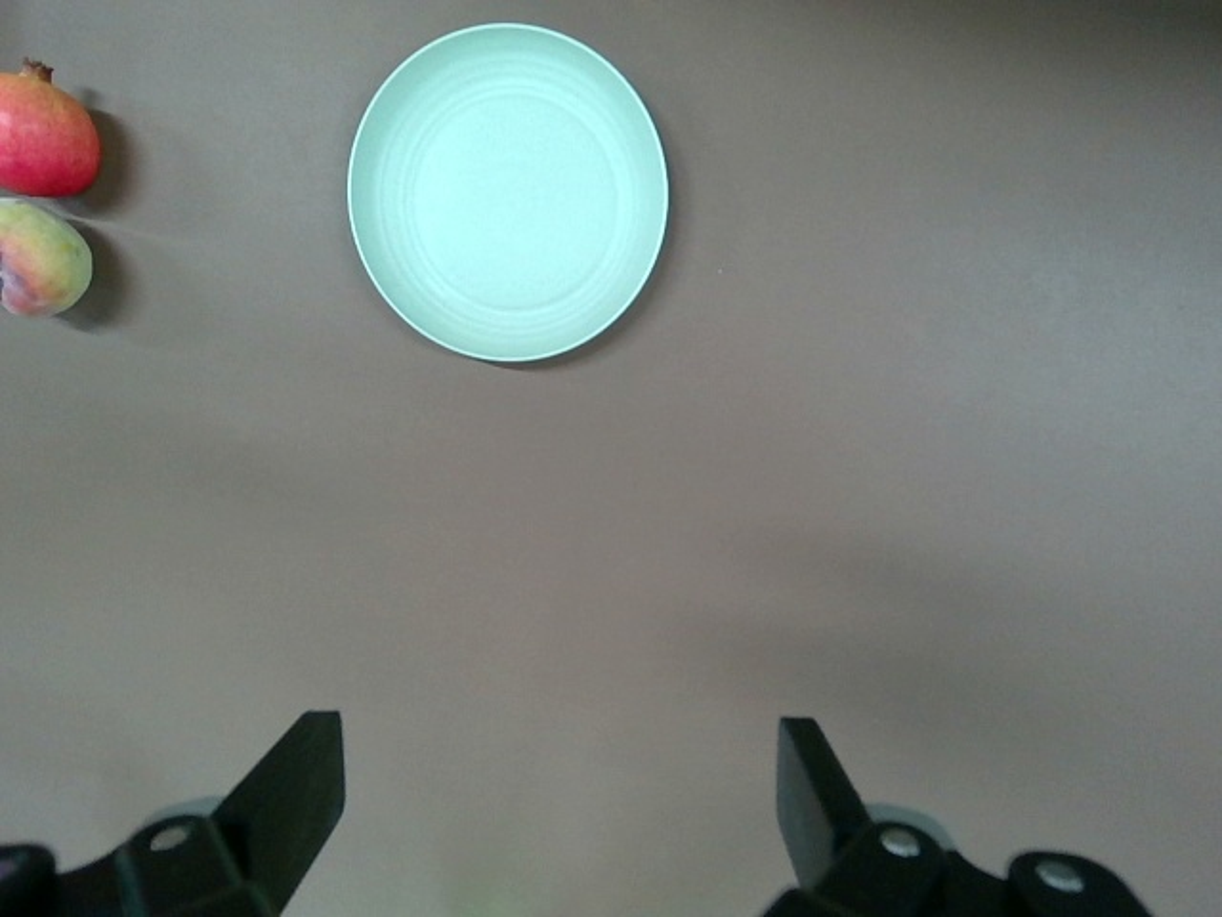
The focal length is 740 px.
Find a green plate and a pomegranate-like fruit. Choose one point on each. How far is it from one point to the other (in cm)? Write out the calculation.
Green plate: pixel (510, 188), depth ~ 53.5 cm
Pomegranate-like fruit: pixel (42, 134), depth ~ 49.4 cm
Gap in the image plane ~ 31.0 cm
Depth gap = 53.5 - 49.4 = 4.1 cm
Distance = sqrt(gap in the image plane**2 + depth gap**2) = sqrt(31.0**2 + 4.1**2) = 31.3 cm
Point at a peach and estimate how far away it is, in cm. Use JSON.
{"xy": [39, 258], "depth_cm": 51.0}
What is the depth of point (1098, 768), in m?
0.588
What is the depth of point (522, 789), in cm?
62.5
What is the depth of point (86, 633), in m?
0.624
